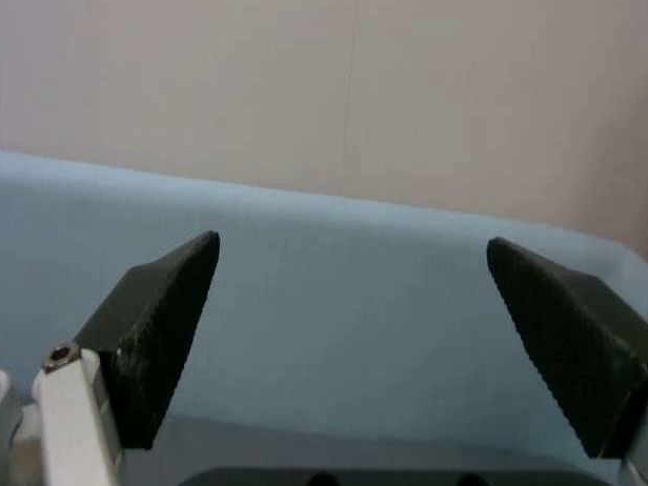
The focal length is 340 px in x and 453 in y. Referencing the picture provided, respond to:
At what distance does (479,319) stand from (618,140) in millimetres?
296

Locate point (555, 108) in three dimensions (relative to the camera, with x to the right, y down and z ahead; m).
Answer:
(0.316, -0.137, 0.464)

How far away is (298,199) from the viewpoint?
0.39m

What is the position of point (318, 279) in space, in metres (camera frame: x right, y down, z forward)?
(-0.007, 0.031, 0.395)

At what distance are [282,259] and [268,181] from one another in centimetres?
12.2

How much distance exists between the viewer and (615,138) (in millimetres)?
474

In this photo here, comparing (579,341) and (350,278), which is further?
(350,278)

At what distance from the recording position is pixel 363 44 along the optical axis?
44.7 cm

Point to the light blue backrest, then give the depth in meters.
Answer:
[339, 299], 0.399 meters

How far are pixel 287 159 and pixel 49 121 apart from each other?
1.078 ft

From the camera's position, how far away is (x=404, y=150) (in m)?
0.47

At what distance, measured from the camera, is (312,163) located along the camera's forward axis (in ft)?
1.56

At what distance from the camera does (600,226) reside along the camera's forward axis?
50.4 cm

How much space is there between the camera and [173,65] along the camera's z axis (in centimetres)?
45.2

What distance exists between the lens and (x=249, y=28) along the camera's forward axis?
44.4cm

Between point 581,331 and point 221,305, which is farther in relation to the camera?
point 221,305

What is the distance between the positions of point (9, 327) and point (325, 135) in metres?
0.43
